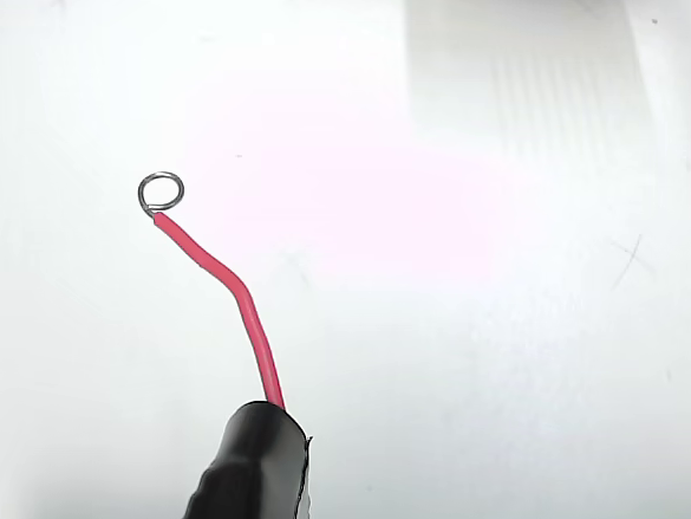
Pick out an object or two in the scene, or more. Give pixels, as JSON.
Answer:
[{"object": "black sleeve", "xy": [248, 472]}, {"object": "red wire", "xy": [239, 289]}, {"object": "ring terminal", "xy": [161, 192]}]

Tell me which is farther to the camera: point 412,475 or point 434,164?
point 434,164

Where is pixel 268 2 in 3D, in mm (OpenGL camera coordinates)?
(-31, 104, -316)

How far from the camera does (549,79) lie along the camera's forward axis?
0.957ft

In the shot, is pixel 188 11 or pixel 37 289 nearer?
pixel 37 289

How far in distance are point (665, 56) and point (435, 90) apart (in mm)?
98

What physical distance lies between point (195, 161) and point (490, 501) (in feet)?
0.504

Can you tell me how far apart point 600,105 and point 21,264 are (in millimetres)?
219

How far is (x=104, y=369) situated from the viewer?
251mm

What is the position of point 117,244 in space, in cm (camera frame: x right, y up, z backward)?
(-7.8, 0.5, -27.1)

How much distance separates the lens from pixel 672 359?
0.792ft

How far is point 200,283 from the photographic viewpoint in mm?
263

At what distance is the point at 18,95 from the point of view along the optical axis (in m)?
0.305

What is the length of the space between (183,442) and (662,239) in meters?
0.171

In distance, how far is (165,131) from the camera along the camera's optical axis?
290mm

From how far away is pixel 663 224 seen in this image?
263 millimetres

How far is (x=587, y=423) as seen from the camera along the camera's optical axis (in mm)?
235
